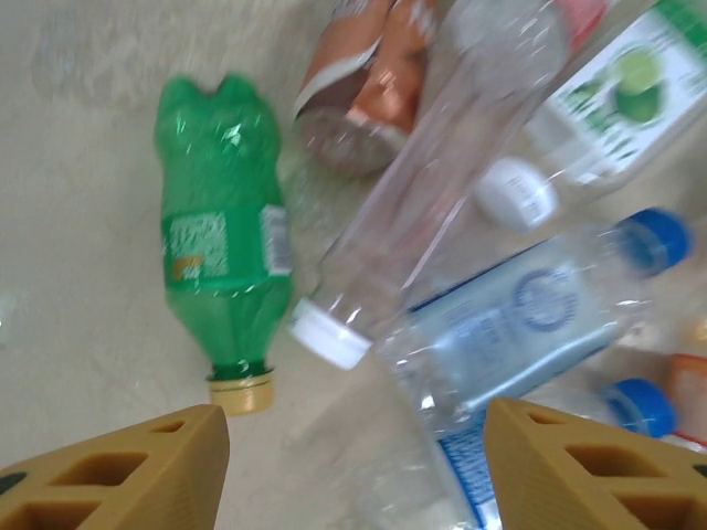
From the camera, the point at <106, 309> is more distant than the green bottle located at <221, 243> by 0.055 m.
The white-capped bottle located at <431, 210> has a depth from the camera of 0.194 m.
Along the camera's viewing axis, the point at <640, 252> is 0.211 m out.
